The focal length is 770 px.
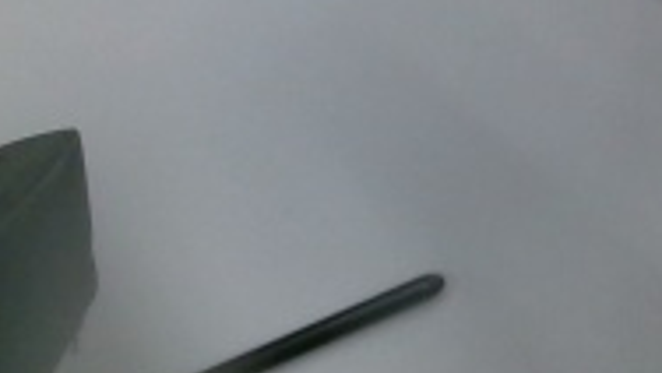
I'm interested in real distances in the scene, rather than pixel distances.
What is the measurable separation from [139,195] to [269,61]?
0.050 meters

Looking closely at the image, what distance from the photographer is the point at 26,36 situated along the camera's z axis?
22.5 cm

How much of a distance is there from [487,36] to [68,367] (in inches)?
5.27

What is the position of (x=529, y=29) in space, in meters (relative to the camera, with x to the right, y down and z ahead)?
(0.054, -0.043, 0.203)

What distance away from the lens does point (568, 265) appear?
0.180 meters

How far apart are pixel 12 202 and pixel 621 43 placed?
0.171 metres

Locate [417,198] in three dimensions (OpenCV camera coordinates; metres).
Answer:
(0.022, 0.003, 0.191)

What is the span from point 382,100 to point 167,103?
0.193ft

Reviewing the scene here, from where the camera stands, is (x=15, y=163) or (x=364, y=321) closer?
(x=15, y=163)

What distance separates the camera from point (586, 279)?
178mm

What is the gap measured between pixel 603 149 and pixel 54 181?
0.486ft

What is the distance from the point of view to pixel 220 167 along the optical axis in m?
0.202

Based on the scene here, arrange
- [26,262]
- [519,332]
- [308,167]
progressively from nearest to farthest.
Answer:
[26,262] → [519,332] → [308,167]

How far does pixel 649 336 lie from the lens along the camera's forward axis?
0.565 ft

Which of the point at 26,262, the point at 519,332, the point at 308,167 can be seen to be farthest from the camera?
the point at 308,167

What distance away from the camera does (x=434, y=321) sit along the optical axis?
0.180m

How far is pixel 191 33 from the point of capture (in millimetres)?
217

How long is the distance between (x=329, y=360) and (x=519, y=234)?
5.4 centimetres

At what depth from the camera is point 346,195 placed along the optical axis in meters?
0.194

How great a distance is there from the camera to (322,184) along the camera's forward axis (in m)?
0.196

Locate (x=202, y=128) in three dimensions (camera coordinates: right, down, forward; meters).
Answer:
(-0.034, -0.016, 0.206)

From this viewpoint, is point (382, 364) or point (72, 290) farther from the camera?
point (382, 364)

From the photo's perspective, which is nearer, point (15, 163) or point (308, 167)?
point (15, 163)
